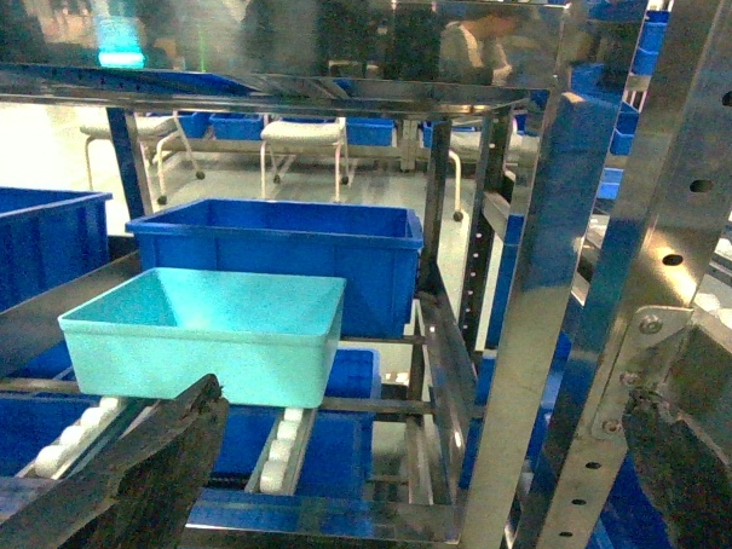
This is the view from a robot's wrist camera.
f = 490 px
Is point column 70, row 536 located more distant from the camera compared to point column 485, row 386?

no

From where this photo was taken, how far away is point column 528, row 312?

about 30.5 cm

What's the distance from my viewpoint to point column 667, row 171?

about 28.2 cm

